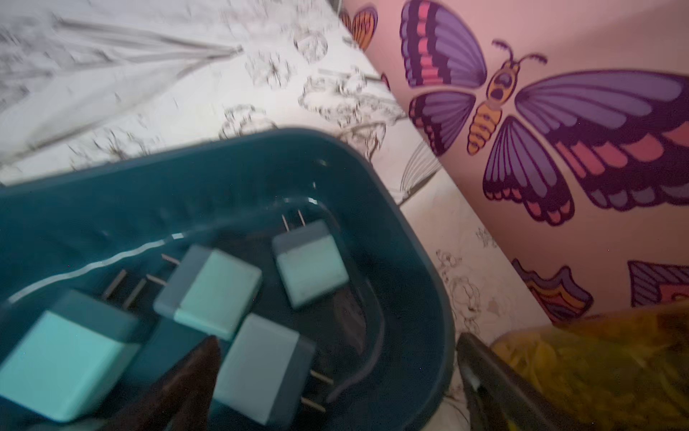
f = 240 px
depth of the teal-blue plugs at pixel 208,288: 0.145 m
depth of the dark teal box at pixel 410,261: 0.148 m
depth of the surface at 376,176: 0.162 m
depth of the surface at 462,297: 0.213 m
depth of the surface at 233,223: 0.191 m
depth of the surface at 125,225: 0.152 m
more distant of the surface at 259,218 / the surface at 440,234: The surface at 440,234
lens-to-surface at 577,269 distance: 0.225 m
